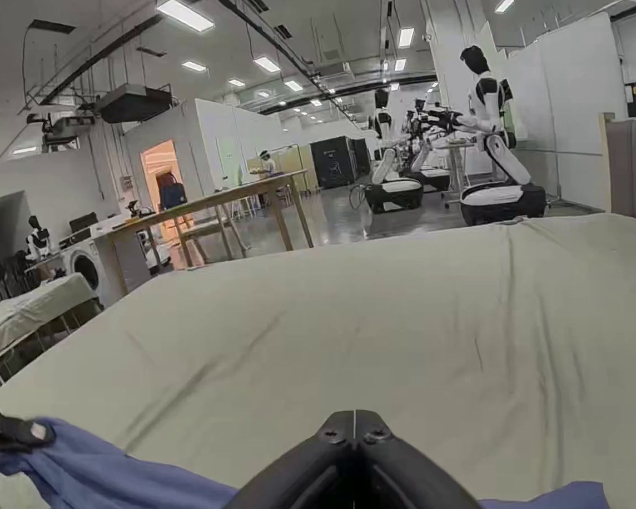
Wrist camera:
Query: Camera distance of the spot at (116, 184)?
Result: approx. 6.81 meters
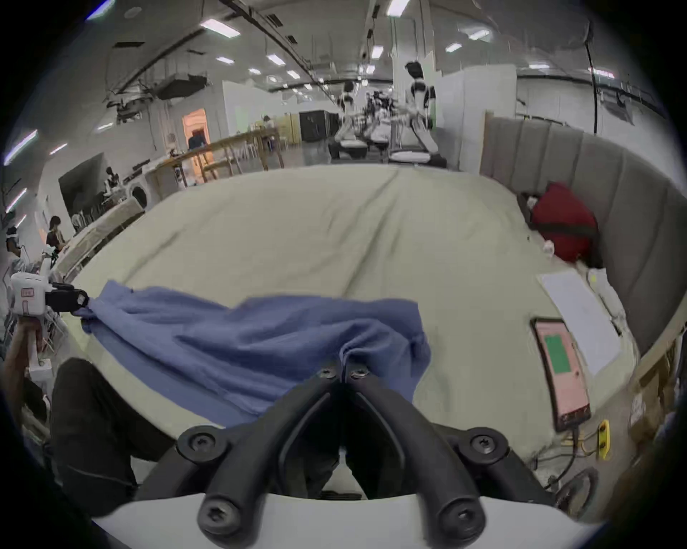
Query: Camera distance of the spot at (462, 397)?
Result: approx. 0.16 meters
